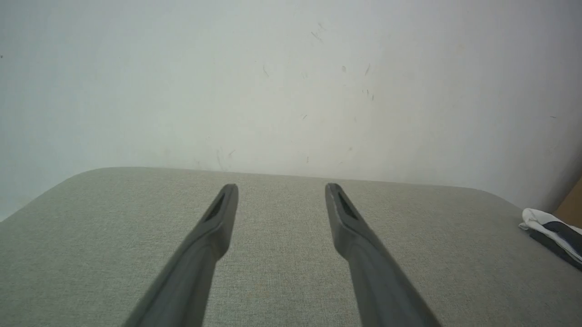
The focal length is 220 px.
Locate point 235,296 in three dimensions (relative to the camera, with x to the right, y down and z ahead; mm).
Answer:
(-55, 148, 236)

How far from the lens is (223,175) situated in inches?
19.50

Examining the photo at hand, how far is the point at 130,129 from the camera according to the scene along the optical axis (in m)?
0.600

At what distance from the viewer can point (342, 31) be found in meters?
0.539

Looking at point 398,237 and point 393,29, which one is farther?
point 393,29

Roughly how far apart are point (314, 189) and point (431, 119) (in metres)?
0.453

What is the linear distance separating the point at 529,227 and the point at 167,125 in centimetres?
84.8

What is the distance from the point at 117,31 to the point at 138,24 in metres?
0.055

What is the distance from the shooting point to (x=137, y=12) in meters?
0.490

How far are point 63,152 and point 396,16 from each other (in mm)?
958

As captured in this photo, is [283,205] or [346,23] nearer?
[283,205]

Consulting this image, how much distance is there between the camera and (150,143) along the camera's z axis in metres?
0.621

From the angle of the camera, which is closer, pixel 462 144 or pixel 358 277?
pixel 358 277

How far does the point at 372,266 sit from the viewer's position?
0.204ft

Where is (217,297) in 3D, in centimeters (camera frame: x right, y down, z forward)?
(-7.4, 14.7, 23.3)

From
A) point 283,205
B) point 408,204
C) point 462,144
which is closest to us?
point 283,205

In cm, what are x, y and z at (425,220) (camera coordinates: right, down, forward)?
(24.7, 11.5, 39.9)

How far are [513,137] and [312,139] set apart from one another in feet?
2.220

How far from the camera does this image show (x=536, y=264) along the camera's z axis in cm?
32.8

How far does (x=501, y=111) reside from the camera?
668 millimetres

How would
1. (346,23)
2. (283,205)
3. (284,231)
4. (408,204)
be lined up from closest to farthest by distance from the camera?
(284,231), (283,205), (408,204), (346,23)

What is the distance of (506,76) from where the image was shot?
0.621 m

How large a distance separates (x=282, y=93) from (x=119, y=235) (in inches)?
17.83
